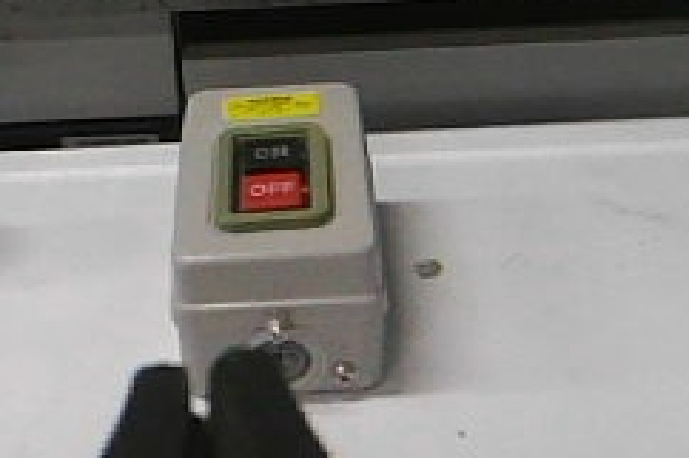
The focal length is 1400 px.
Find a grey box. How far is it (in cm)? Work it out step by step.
Position in the image: (274, 237)
Opposite edges: (172, 240), (382, 240)
Apparent span = 382 − 172 = 210 px
Real span ≈ 5.7 cm
Depth = focal length × real span ÷ apparent span = 1400 × 5.7 ÷ 210 = 38.0 cm
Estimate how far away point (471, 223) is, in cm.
47.0
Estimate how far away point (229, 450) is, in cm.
9.5
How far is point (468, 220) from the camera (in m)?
0.470
